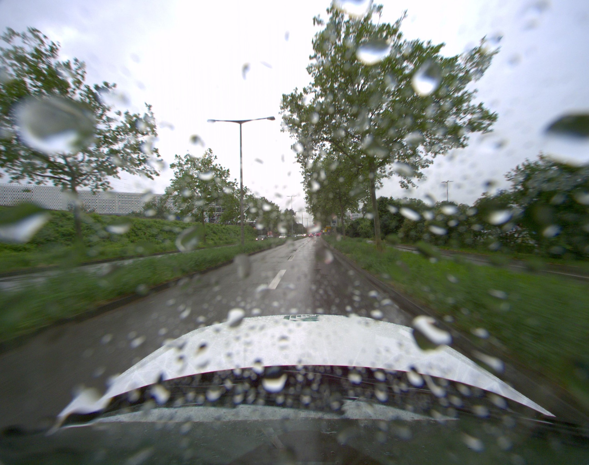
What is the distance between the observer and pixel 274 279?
721 centimetres

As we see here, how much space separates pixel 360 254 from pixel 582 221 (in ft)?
28.3

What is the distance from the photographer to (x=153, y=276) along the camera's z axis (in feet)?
19.2

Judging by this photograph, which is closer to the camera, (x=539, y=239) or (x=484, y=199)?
(x=539, y=239)

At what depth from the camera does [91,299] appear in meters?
4.30

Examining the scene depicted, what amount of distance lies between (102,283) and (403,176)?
46.1ft

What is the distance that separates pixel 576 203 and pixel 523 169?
9.16 ft

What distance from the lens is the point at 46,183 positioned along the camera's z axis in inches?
595

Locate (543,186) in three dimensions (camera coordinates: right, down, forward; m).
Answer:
(9.90, -1.77, 8.92)

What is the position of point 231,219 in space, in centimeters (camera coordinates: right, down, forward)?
(-1393, -229, 4545)

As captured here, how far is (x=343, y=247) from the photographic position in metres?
15.1

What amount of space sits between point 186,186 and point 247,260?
18.9m

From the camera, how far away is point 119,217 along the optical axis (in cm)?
3798

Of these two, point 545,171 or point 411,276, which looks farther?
point 545,171

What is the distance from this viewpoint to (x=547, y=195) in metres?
10.8

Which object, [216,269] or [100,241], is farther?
[100,241]

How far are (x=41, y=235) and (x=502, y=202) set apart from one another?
4061 cm

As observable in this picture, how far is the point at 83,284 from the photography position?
470cm

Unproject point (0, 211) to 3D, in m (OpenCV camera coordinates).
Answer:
(-31.71, -2.07, 23.45)

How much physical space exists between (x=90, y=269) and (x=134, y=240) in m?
33.6

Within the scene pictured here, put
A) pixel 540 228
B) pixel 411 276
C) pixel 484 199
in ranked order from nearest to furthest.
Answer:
pixel 411 276
pixel 540 228
pixel 484 199

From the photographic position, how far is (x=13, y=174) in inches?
539

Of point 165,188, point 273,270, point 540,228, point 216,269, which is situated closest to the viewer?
point 273,270
